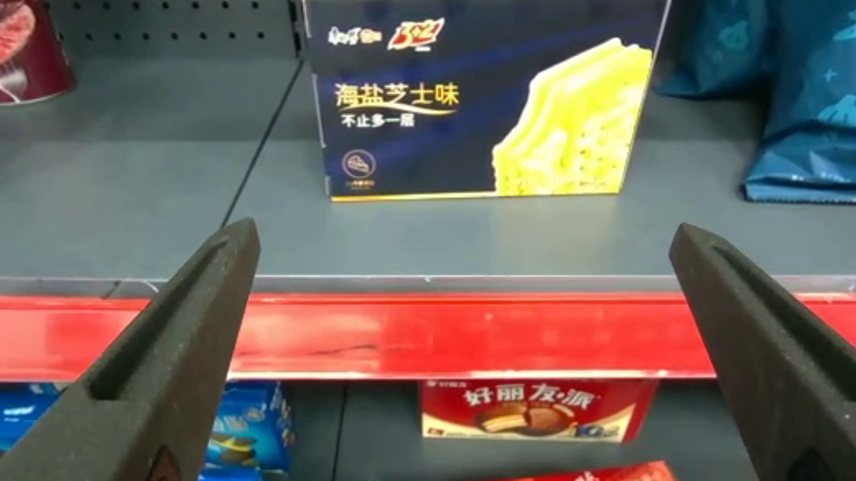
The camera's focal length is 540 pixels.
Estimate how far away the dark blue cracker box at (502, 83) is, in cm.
25.2
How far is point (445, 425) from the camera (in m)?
0.608
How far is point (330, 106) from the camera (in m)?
0.255
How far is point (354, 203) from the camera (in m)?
0.286
